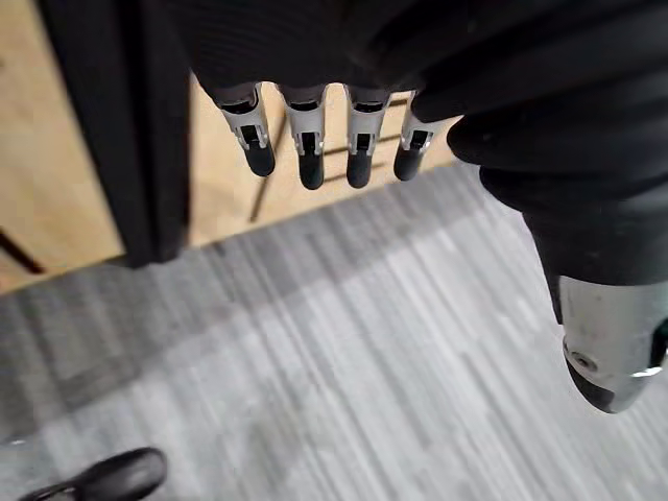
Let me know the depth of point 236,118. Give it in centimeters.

12.3 centimeters or so.

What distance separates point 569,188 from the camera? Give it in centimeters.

Looks like 7.1 centimeters.

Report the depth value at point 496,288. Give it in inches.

Approximately 41.7 inches.

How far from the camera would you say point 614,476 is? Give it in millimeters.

About 948 millimeters.

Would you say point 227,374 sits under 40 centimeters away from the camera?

no

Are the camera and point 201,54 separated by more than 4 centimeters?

yes

